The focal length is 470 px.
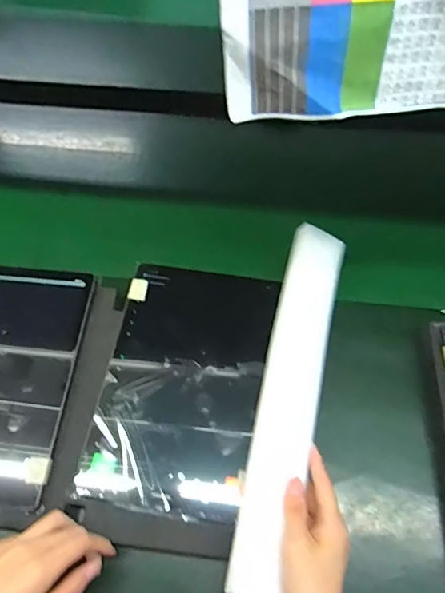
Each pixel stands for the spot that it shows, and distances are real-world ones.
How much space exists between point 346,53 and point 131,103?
559 millimetres

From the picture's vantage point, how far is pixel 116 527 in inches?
15.99

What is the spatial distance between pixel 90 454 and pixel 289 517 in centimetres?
20.2

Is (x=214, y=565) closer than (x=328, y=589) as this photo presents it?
No

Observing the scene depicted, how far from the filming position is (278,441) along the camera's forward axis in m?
0.421

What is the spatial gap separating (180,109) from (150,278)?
0.370 m

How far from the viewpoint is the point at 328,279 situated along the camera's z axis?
0.519 m

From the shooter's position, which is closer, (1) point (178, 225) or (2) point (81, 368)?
(2) point (81, 368)

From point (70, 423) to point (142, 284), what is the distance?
0.569 ft

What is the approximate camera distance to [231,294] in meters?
0.522

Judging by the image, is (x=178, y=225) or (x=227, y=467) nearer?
(x=227, y=467)

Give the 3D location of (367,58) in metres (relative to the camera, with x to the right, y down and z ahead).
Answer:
(0.088, -0.141, 0.306)

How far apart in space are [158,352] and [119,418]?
8.1 cm

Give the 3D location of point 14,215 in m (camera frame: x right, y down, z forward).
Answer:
(-0.285, -0.107, 0.664)

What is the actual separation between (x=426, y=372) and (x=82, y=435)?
1.235ft

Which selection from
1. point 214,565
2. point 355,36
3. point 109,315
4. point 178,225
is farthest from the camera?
point 178,225

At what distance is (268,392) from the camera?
0.452 metres

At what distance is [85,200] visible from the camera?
671 millimetres

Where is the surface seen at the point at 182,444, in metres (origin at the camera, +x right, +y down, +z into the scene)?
(-0.040, 0.145, 0.437)

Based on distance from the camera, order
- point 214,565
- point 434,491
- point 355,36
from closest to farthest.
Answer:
point 355,36, point 214,565, point 434,491

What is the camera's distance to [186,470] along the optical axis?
0.421 metres

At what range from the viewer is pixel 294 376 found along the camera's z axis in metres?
0.463

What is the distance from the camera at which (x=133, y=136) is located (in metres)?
0.814
